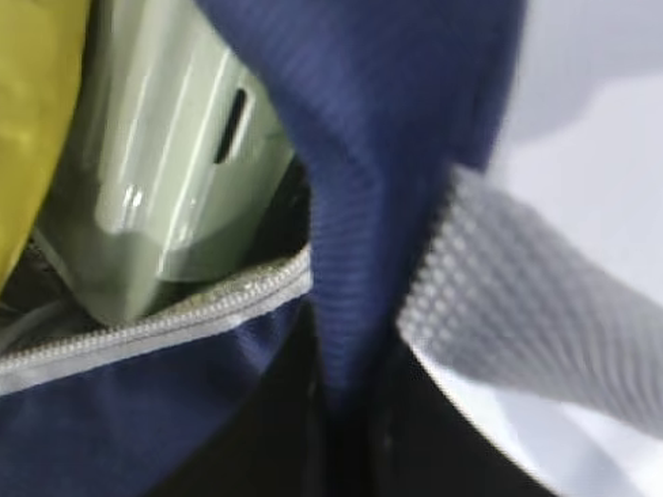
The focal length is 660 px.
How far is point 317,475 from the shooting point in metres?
0.074

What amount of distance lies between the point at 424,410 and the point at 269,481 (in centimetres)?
2.3

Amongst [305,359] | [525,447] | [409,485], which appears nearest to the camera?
[409,485]

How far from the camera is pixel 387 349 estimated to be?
9.7cm

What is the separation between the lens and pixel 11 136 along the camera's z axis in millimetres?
155

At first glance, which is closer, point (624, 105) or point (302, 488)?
point (302, 488)

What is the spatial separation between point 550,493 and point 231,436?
0.114ft

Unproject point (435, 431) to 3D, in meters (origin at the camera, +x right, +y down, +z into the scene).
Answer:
(0.012, 0.021, 0.078)

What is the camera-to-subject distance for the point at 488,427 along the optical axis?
198 millimetres

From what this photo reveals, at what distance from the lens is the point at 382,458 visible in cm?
7.3

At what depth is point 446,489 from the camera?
0.219 ft

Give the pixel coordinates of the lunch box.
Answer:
(167, 160)

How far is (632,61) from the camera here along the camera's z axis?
0.156 meters

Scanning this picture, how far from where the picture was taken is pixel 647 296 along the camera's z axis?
0.160m

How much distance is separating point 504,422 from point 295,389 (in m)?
0.125

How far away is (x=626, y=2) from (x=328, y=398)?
4.84 inches

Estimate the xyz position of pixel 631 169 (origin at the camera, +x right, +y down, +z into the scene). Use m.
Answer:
(0.073, -0.019, 0.162)

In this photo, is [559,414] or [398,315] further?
[559,414]
